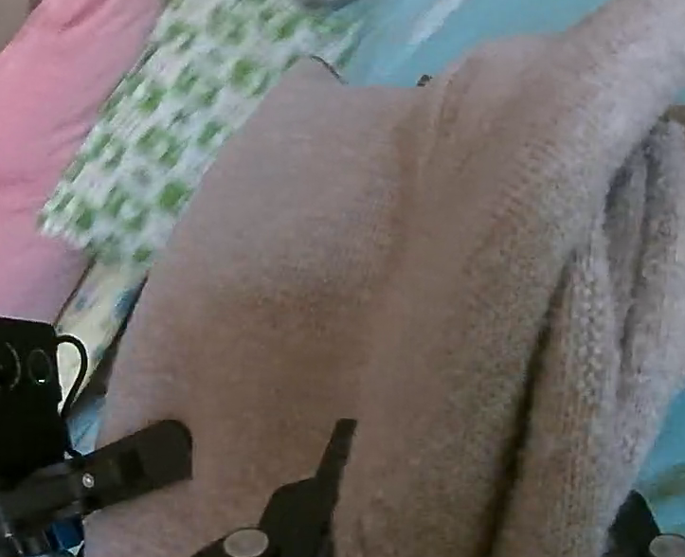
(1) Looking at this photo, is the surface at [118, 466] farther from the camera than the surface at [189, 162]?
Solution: No.
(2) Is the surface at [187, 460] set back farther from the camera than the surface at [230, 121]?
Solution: No.
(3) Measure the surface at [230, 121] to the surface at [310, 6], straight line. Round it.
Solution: 7 in.
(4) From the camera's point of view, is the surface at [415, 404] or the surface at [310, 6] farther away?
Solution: The surface at [310, 6].
